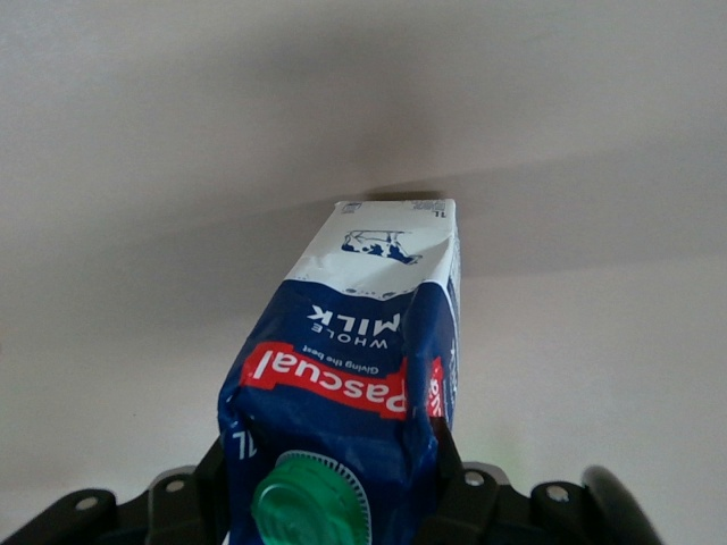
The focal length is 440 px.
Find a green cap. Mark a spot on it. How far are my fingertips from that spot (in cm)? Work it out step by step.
Where the fingertips would meet: at (337, 434), depth ≈ 16.4 cm
Green cap: at (309, 500), depth ≈ 10.7 cm
Ahead = object depth − fingertip depth = 10.7 − 16.4 = -5.7 cm
Right of the fingertips ≈ -0.3 cm
Down from the fingertips ≈ -0.5 cm
Straight-line distance = √(ahead² + right² + down²) = √((-5.7)² + (-0.3)² + (-0.5)²) = 5.7 cm
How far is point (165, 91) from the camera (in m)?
0.27
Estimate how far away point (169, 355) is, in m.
0.41
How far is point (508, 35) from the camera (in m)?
0.23
